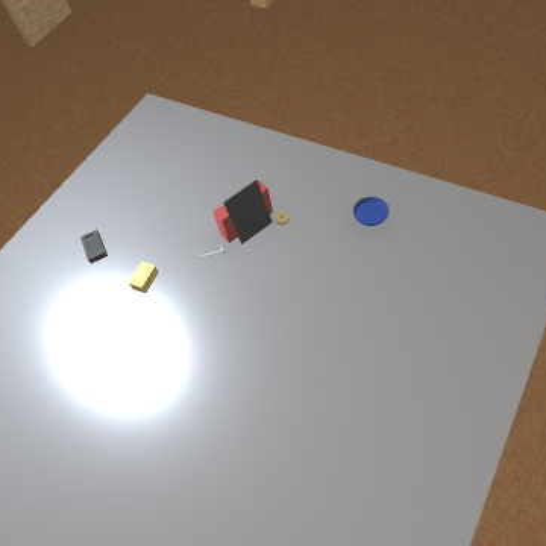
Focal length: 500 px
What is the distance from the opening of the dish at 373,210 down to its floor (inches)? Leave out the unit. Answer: 0.5
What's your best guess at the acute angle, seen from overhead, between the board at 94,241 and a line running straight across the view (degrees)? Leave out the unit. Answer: 63
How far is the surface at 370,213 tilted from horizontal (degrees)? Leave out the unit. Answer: 1
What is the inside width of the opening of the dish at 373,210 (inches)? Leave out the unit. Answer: 3.0
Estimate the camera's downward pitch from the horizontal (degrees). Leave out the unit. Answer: 57
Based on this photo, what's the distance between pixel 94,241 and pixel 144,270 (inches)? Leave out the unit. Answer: 7.2
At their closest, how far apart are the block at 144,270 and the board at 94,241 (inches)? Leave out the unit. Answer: 4.3
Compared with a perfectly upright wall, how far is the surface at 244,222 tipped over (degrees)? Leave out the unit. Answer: 13
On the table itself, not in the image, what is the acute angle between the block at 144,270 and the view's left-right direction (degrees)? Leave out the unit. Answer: 67
